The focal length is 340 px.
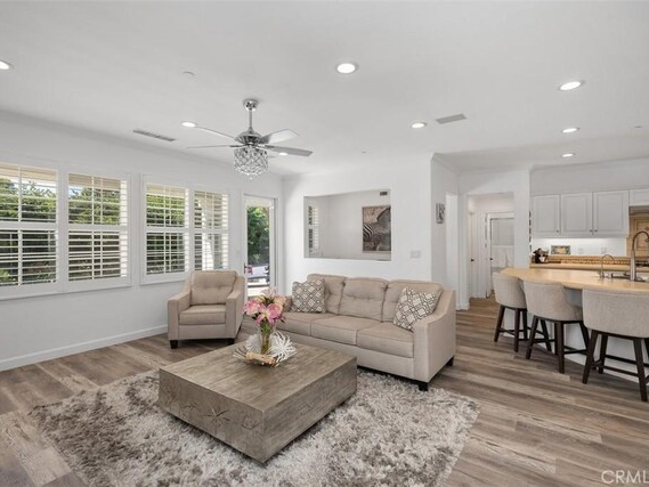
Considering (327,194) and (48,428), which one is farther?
(327,194)

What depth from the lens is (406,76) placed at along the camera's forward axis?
2.81 metres

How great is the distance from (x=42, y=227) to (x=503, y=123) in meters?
5.50

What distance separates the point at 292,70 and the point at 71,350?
4224 mm

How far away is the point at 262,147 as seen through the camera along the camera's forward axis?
126 inches

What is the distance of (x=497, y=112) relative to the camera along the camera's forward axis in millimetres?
3574

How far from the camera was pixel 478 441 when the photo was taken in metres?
2.36

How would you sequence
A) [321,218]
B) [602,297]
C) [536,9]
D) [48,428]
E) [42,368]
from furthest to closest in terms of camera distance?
[321,218]
[42,368]
[602,297]
[48,428]
[536,9]

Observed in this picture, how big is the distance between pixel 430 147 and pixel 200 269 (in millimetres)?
4150

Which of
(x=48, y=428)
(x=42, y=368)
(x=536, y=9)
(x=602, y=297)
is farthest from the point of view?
(x=42, y=368)

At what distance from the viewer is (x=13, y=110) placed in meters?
3.61

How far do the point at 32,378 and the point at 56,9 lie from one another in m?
3.46

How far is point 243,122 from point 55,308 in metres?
3.18

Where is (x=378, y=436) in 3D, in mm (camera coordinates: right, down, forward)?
(386, 1384, 2405)

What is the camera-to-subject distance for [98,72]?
277 centimetres

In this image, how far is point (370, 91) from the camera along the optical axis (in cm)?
309

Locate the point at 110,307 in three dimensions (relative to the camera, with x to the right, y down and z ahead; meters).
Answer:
(-2.89, 0.86, 4.53)

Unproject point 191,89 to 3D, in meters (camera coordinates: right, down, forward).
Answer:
(-1.21, -1.40, 3.05)

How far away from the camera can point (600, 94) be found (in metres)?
3.12

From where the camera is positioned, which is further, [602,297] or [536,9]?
[602,297]

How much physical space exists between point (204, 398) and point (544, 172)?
6.94 m

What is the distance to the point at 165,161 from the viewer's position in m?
5.14
